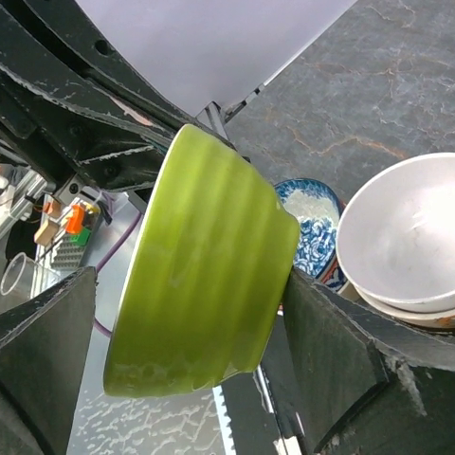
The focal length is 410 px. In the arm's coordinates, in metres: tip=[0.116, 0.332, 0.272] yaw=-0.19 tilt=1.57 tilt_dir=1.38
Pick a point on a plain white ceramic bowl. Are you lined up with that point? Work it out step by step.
Plain white ceramic bowl: at (429, 232)
Spot straight below the gripper: (432, 417)
Error right in the picture ≈ 0.057 m
Error up in the picture ≈ 0.106 m
Picture right, in the arm's axes = (cos(yaw), sin(yaw)) = (cos(-0.19), sin(-0.19)) = (0.982, -0.189)
Picture up, in the arm's axes = (-sin(yaw), cos(yaw)) = (0.189, 0.982)
Move = error right * picture right + error up * picture up = 0.057 * (0.982, -0.189) + 0.106 * (0.189, 0.982) = (0.076, 0.093) m
Goal = tip + move = (0.116, 0.332) + (0.076, 0.093) = (0.192, 0.425) m
Distance to move = sqrt(0.076^2 + 0.093^2) = 0.120 m
Lined up (within 0.02 m)? 0.120 >= 0.02, so no
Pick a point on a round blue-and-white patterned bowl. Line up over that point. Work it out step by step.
Round blue-and-white patterned bowl: at (313, 204)
Spot straight below the gripper: (432, 417)
Error right in the picture ≈ -0.019 m
Error up in the picture ≈ 0.174 m
Picture right, in the arm's axes = (cos(yaw), sin(yaw)) = (cos(-0.19), sin(-0.19)) = (0.982, -0.189)
Picture up, in the arm's axes = (-sin(yaw), cos(yaw)) = (0.189, 0.982)
Move = error right * picture right + error up * picture up = -0.019 * (0.982, -0.189) + 0.174 * (0.189, 0.982) = (0.014, 0.174) m
Goal = tip + move = (0.116, 0.332) + (0.014, 0.174) = (0.130, 0.506) m
Distance to move = sqrt(0.014^2 + 0.174^2) = 0.175 m
Already lined up (within 0.02 m)? 0.175 >= 0.02, so no
